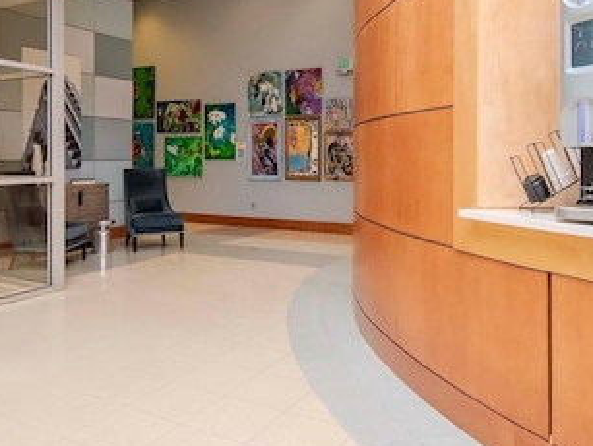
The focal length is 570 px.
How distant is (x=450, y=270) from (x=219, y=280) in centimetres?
395

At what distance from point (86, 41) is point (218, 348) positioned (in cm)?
591

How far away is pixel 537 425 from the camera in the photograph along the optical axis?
8.20 ft

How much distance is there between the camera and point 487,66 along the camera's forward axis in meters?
2.72

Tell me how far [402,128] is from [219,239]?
653cm

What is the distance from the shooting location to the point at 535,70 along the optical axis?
2.75m

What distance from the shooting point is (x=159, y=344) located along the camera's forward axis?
4316 mm

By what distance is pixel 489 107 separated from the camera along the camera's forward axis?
8.99ft

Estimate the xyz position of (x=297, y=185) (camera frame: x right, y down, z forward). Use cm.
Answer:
(0, -74, 1054)

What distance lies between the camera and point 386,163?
12.3 feet

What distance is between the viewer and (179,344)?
432 centimetres

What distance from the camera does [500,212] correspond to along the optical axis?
8.75 feet

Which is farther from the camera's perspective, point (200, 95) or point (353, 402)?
point (200, 95)

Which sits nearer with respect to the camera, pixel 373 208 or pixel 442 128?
pixel 442 128

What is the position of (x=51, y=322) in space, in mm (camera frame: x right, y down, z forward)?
(-2064, 815, 4800)

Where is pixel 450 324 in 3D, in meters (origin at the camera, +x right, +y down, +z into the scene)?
(0.77, 0.49, 2.99)

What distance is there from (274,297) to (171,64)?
752 centimetres

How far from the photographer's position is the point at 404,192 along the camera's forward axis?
3.47m

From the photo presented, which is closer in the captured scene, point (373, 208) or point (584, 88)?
point (584, 88)

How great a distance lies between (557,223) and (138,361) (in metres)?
2.81

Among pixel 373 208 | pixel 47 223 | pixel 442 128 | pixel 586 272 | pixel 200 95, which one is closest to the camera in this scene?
pixel 586 272

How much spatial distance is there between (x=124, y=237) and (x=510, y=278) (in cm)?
770

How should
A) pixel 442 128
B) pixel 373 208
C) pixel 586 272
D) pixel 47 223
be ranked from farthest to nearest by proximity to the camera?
pixel 47 223 > pixel 373 208 > pixel 442 128 > pixel 586 272
